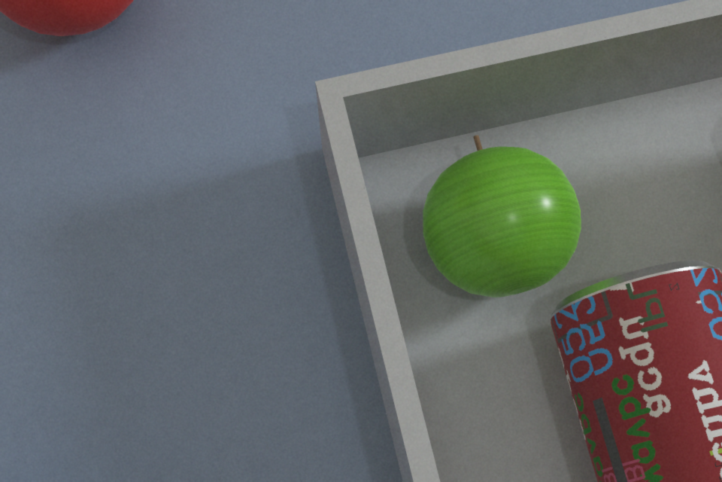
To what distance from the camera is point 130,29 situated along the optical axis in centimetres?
53.9

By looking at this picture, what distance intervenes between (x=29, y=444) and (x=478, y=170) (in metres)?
0.234

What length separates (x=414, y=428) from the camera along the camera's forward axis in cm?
40.4

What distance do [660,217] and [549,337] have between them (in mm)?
81

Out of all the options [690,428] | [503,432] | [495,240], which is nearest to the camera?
[690,428]

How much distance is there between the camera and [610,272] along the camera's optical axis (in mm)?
497

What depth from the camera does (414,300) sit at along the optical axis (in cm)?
49.3

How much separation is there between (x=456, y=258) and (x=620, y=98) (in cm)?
13.8

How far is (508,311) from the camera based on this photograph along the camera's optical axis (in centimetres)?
49.1

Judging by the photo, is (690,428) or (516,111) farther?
(516,111)

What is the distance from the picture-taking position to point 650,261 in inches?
19.61

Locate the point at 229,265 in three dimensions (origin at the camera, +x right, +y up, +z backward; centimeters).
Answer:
(-6.2, -1.2, -50.2)

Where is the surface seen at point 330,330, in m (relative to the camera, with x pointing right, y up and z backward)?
(-0.014, -0.042, -0.492)

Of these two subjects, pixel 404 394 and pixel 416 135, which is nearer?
pixel 404 394

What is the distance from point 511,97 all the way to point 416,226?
74 millimetres

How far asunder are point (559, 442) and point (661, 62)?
180 millimetres

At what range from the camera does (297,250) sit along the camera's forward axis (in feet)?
1.653

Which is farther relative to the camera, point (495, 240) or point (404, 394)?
point (495, 240)

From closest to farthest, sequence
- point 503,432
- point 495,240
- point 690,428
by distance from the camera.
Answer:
point 690,428 → point 495,240 → point 503,432

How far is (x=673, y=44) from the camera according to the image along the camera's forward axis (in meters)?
0.475

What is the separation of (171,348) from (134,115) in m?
0.119

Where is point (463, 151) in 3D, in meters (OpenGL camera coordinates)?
(0.050, 0.044, -0.515)

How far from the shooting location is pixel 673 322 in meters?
0.414
